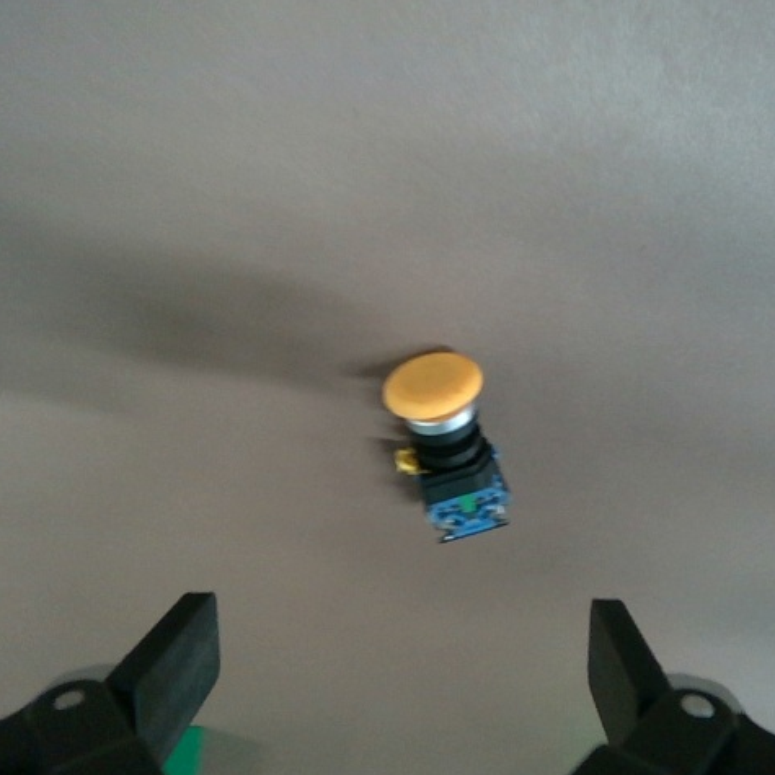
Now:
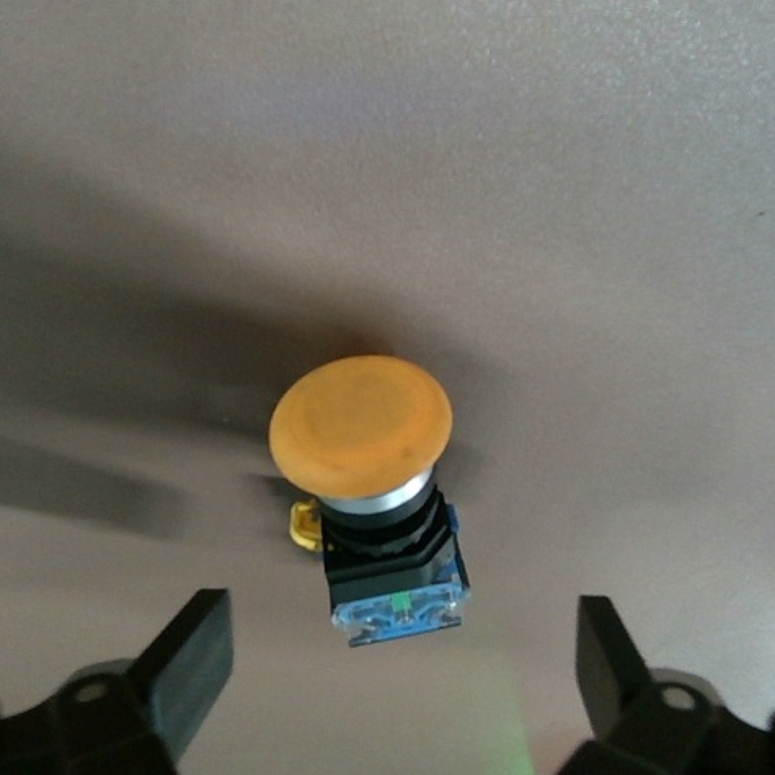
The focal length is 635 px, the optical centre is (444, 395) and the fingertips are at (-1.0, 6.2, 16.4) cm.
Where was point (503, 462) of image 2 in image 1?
[544, 421]
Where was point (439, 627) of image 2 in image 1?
[495, 526]
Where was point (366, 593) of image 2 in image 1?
[444, 495]
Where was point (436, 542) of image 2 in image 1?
[484, 460]
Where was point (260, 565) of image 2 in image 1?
[376, 506]
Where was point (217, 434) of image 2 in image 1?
[350, 410]
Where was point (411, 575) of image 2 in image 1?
[471, 481]
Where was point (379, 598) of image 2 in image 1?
[453, 501]
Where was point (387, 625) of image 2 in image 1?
[462, 524]
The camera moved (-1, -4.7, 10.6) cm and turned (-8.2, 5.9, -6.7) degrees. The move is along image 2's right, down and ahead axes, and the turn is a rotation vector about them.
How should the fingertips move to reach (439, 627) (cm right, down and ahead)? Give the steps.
Match in image 1: (495, 526)
Lens distortion: small
Corrected for the turn = (495, 526) rotated by (8.2, -5.9, 6.7) degrees = (419, 434)
Disparity in y = 434 - 627 = -193 px
Pixels from centre = 434 - 395 = 39 px
Depth = (focal length · move down - pixels from centre · move ahead) / disparity = (635 · (-4.7) - 39 · 10.6) / (-193) = (-2984.5 - 413.4) / (-193) = -3397.9 / (-193) = 17.6 cm
Right of the camera = (x - centre x) · depth / focal length = (439 - 444) · 17.6 / 635 = -0.1 cm
Down from the camera = (y - centre y) · depth / focal length = (627 - 395) · 17.6 / 635 = 6.4 cm
Offset = (right, down, depth) - fingertips = (-0.1, 6.4, 17.6) - (-1.0, 6.2, 16.4) = (0.9, 0.2, 1.2) cm
Between the fingers? maybe
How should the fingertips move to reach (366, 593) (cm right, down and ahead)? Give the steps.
Match in image 1: (444, 495)
Lens distortion: small
Corrected for the turn = (444, 495) rotated by (8.2, -5.9, 6.7) degrees = (372, 399)
Disparity in y = 399 - 593 = -194 px
Pixels from centre = 399 - 395 = 4 px
Depth = (focal length · move down - pixels from centre · move ahead) / disparity = (635 · (-4.7) - 4 · 10.6) / (-194) = (-2984.5 - 42.4) / (-194) = -3026.9 / (-194) = 15.6 cm
Right of the camera = (x - centre x) · depth / focal length = (366 - 444) · 15.6 / 635 = -1.9 cm
Down from the camera = (y - centre y) · depth / focal length = (593 - 395) · 15.6 / 635 = 4.9 cm
Offset = (right, down, depth) - fingertips = (-1.9, 4.9, 15.6) - (-1.0, 6.2, 16.4) = (-0.9, -1.3, -0.8) cm
Between the fingers? maybe
